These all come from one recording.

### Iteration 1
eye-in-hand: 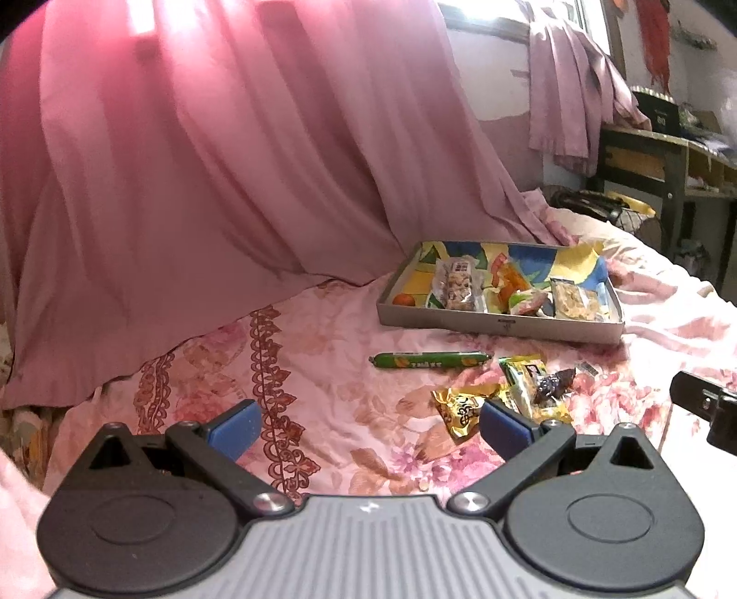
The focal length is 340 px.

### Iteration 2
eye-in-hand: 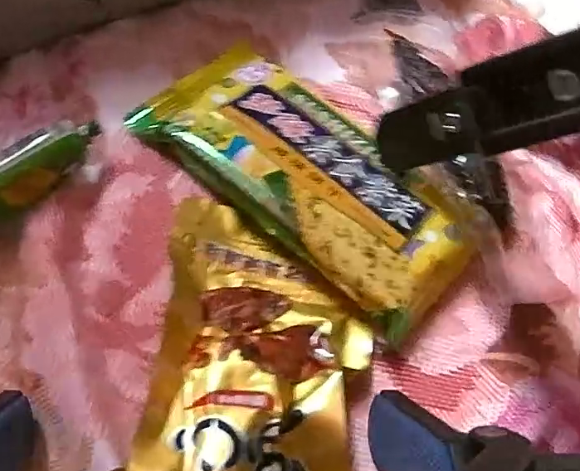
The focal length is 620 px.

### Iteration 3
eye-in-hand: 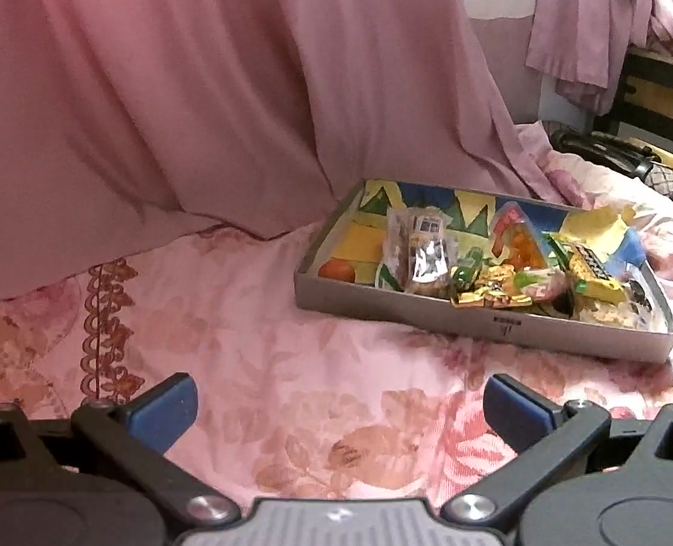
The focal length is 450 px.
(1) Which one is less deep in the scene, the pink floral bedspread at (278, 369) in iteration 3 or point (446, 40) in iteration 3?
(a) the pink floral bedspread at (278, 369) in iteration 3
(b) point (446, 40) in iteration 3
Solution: a
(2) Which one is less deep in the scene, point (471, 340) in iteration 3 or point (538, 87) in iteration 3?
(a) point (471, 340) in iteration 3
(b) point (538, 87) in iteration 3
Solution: a
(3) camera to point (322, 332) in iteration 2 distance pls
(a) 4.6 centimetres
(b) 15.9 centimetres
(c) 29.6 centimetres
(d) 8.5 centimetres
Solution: b
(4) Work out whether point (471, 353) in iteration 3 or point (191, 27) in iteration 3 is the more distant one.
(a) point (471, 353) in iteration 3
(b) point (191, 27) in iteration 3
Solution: b
